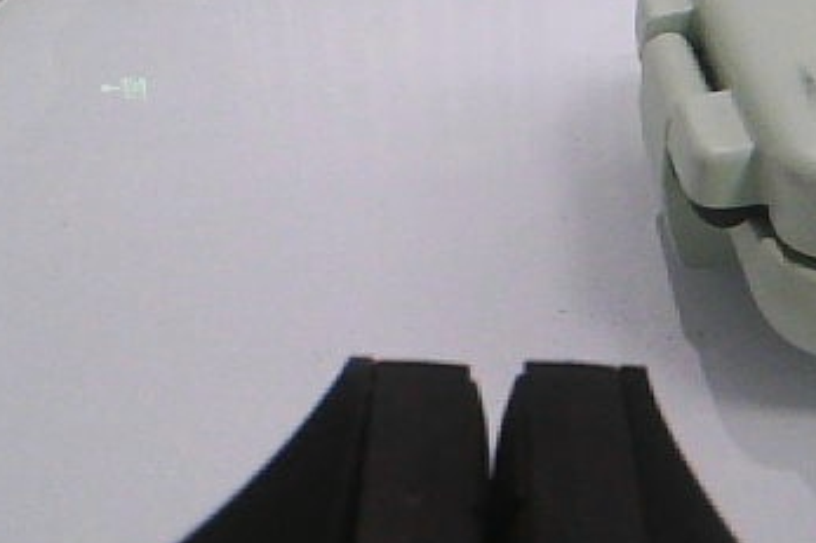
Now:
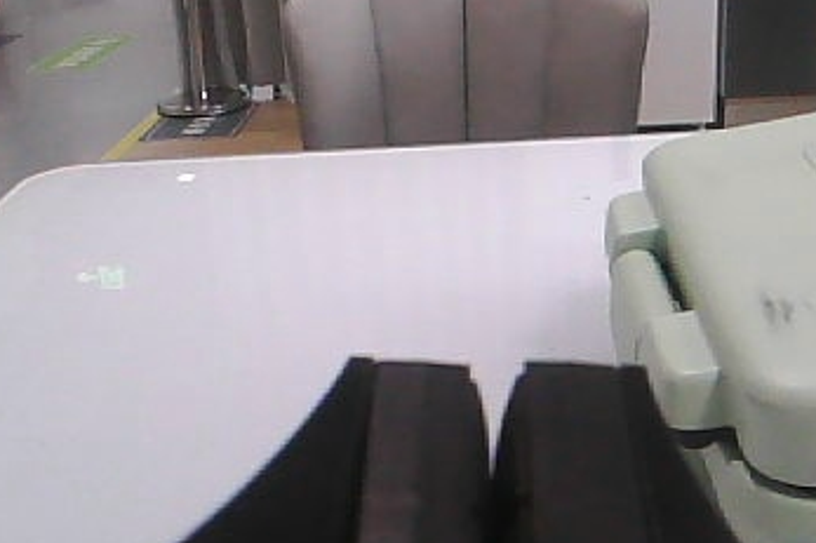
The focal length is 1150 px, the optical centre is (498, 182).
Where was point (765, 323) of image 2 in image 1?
[804, 99]
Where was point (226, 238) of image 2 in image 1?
[244, 30]
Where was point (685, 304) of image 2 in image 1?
[719, 84]
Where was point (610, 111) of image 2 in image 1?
out of view
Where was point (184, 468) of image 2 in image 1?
[208, 250]
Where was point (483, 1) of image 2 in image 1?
out of view
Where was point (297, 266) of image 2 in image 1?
[317, 58]
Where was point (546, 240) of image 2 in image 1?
[573, 34]
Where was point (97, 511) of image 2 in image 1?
[123, 289]
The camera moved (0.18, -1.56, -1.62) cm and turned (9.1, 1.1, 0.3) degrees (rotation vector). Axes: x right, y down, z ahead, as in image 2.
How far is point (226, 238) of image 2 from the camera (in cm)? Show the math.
Same point in image 1: (244, 30)
Lens distortion: small
With the camera's turn undone = (244, 30) rotated by (-9.1, -1.1, -0.3) degrees = (223, 215)
Parallax in y = 215 - 238 = -23 px
Pixels from centre = 215 - 182 = 33 px
Depth = (focal length × move down - pixels from centre × move ahead) / parallax = (1150 × (-1.56) - 33 × (-1.62)) / (-23) = (-1794 - (-53.46)) / (-23) = -1740.54 / (-23) = 75.7 cm
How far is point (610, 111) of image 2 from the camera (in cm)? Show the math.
Same point in image 1: out of view, so can't triangulate
Depth ≈ 155.3 cm
